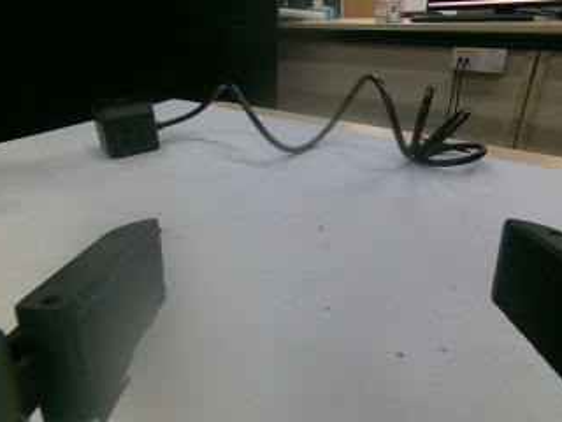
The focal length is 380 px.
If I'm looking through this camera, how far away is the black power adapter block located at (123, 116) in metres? about 0.421 m
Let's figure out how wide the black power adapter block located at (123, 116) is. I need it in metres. about 0.060 m
